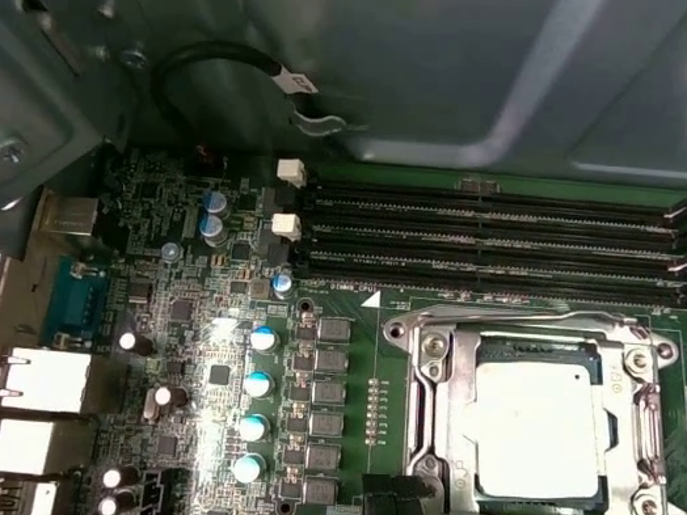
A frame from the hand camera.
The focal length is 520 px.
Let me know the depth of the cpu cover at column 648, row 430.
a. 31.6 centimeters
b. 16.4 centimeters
b
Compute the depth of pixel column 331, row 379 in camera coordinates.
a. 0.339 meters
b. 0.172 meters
b
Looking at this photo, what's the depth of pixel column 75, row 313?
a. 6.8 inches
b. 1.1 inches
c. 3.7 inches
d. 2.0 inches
a
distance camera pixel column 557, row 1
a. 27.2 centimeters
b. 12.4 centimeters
b
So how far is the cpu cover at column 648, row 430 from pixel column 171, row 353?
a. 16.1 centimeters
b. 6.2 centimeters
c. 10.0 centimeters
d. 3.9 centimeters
a
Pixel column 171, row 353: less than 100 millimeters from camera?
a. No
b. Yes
a
